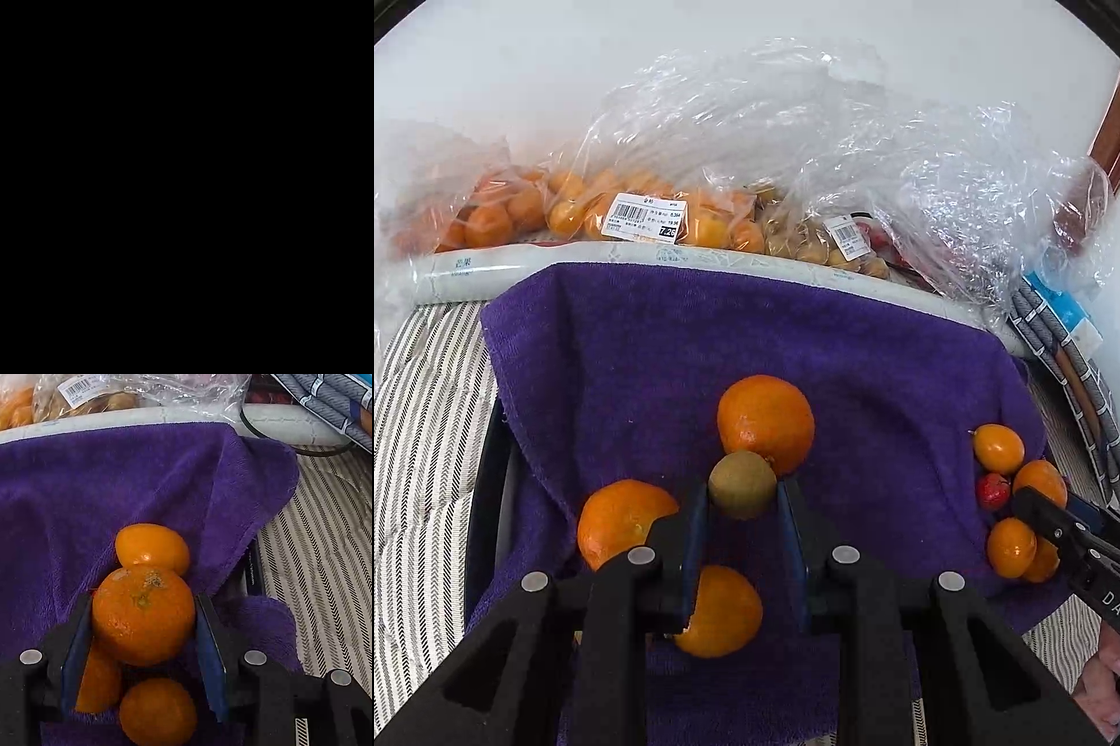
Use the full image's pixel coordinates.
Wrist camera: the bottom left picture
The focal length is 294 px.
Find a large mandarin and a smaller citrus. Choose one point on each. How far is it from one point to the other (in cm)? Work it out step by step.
Large mandarin: pixel (143, 615), depth ≈ 10.0 cm
Smaller citrus: pixel (152, 549), depth ≈ 14.1 cm
Difference across the image ≈ 2.1 cm
Depth difference = 14.1 - 10.0 = 4.1 cm
Straight-line distance = √(difference across the image² + depth difference²) = √(2.1² + 4.1²) = 4.6 cm
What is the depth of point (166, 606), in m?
0.103
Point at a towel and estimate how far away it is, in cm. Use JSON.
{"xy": [52, 489], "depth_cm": 21.3}
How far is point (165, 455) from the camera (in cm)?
19.5
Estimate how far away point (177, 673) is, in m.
0.118
